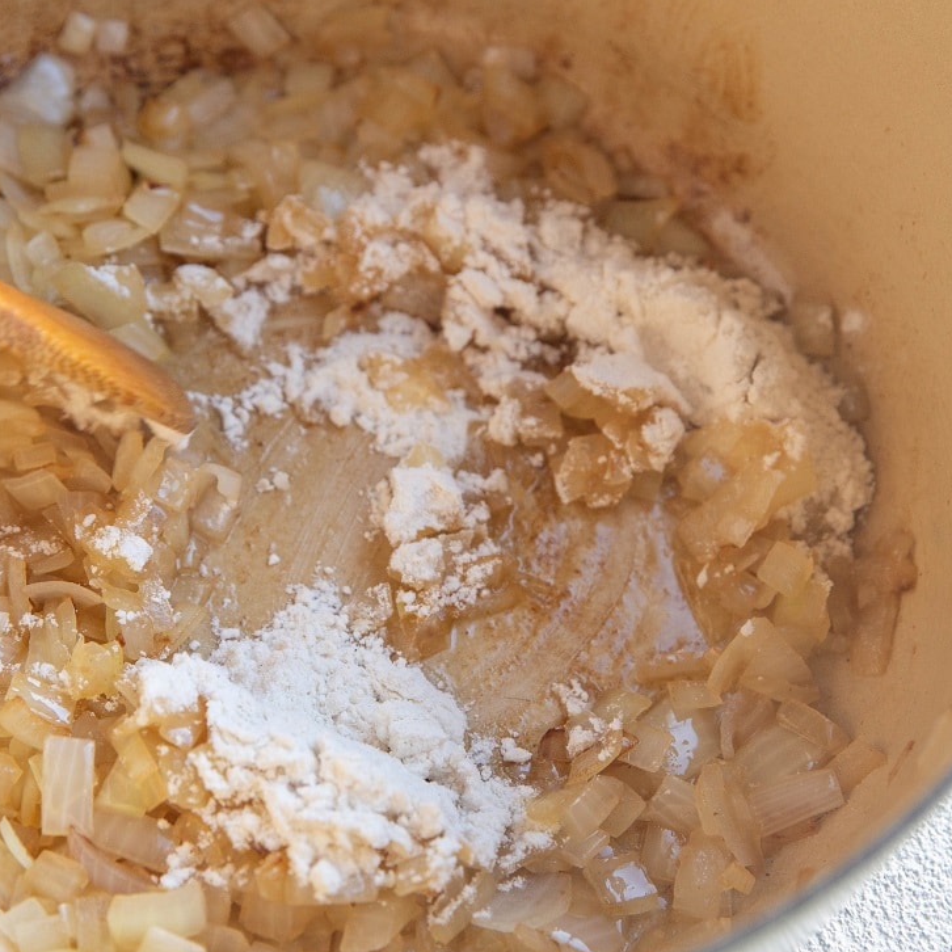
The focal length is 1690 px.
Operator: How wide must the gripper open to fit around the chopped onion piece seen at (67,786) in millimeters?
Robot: 8 mm
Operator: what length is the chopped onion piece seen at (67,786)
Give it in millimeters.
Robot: 14 mm
